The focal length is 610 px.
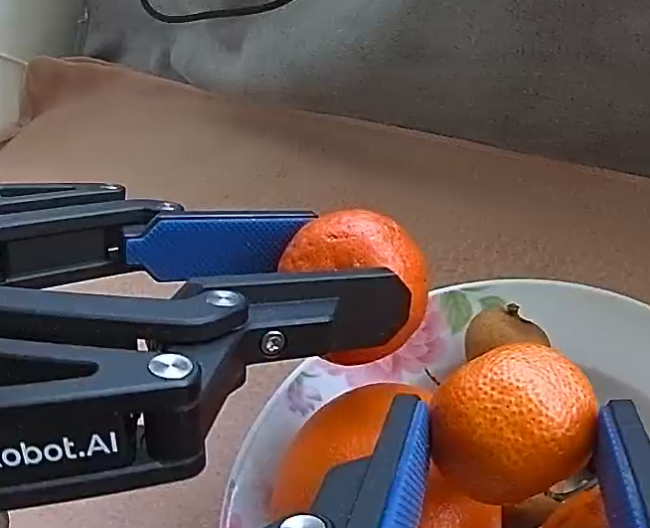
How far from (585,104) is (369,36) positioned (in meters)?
0.11

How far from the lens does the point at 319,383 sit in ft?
0.70

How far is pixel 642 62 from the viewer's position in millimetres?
205

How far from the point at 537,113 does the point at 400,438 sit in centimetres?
19.3

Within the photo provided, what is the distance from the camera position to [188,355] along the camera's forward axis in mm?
106

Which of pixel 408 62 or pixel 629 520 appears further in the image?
pixel 408 62

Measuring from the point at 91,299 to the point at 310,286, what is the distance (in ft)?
0.16

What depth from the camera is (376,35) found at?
272 mm

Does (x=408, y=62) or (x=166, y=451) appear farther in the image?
(x=408, y=62)

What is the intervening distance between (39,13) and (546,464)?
54.7cm

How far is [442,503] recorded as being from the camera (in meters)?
0.14

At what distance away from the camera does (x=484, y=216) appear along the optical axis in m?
0.28

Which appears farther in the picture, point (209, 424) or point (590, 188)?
point (590, 188)

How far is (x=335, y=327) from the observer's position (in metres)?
0.14

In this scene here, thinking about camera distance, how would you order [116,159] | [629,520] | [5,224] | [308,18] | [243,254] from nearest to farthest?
[629,520] < [5,224] < [243,254] < [308,18] < [116,159]

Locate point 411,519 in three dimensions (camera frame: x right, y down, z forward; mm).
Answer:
(13, 45, 100)

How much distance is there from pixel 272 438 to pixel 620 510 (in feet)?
0.44

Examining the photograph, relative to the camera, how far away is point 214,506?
0.724 feet

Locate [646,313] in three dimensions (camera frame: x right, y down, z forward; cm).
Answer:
(11.0, 1.8, 19.0)

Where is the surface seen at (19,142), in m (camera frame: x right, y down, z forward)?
(-0.273, -0.100, 0.481)

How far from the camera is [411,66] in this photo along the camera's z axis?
27.1 cm

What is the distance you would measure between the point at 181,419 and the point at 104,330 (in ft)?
0.08

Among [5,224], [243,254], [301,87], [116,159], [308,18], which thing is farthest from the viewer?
[116,159]
